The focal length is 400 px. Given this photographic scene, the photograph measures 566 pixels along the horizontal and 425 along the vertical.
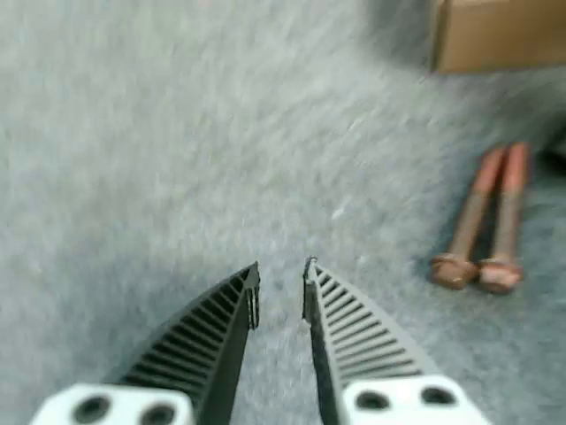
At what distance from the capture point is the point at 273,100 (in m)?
0.251

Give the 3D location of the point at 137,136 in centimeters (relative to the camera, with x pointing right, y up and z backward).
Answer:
(-9.9, 5.2, -27.2)

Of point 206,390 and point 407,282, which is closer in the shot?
point 206,390

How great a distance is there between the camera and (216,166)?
0.804 feet

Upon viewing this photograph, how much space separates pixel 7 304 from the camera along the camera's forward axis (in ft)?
0.818

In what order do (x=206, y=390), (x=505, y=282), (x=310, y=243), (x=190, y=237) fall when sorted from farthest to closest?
(x=190, y=237) > (x=310, y=243) > (x=505, y=282) > (x=206, y=390)

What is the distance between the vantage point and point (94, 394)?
0.239 feet

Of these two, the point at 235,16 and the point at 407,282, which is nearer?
the point at 407,282

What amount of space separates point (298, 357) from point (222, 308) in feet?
0.301

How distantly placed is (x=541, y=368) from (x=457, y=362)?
0.105 ft

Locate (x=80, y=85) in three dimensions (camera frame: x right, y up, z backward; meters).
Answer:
(-0.157, 0.099, -0.309)

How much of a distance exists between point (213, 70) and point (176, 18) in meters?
0.069

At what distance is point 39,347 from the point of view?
0.231 meters

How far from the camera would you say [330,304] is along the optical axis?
10.6 cm

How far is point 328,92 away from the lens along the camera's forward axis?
0.794ft

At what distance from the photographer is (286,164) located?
231 millimetres

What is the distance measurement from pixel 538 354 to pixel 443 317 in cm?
3.8

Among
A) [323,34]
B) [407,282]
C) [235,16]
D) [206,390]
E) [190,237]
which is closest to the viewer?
[206,390]

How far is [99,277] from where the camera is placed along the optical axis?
0.238 meters

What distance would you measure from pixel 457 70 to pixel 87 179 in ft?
0.788

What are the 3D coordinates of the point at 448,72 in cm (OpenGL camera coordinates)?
(9.1, 7.8, -22.2)

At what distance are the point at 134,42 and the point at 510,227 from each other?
0.945ft

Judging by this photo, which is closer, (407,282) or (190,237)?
(407,282)
